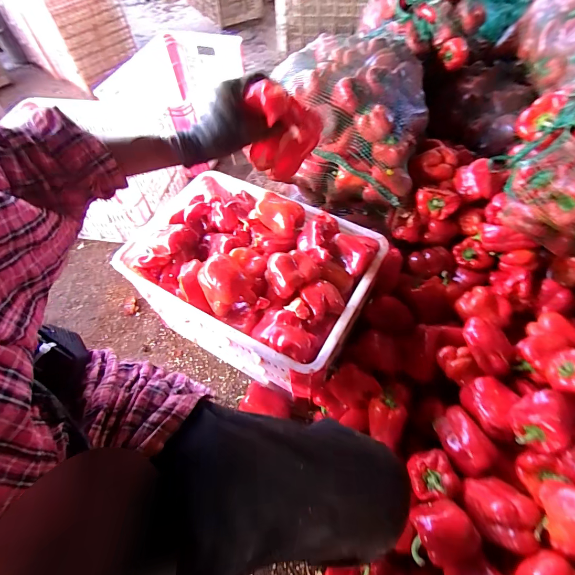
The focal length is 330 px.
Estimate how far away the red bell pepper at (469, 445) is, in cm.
63.1
